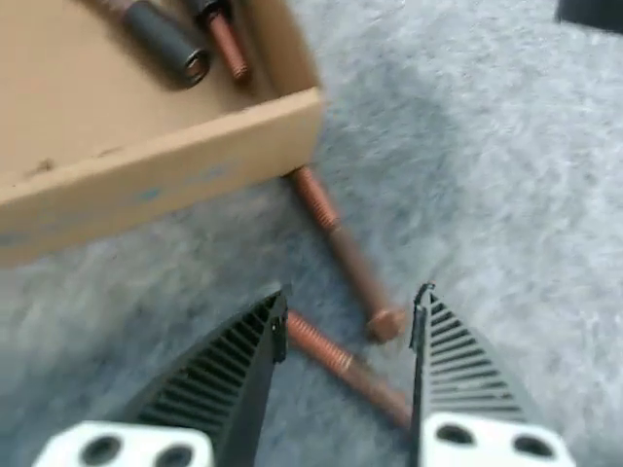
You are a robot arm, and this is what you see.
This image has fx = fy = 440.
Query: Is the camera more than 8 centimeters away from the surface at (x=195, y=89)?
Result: yes
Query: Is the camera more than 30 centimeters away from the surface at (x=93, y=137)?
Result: no
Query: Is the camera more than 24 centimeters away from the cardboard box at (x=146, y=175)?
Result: no
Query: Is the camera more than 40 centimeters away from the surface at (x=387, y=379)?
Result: no
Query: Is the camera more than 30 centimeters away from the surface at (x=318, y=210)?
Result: no
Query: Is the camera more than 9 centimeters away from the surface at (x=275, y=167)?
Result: yes
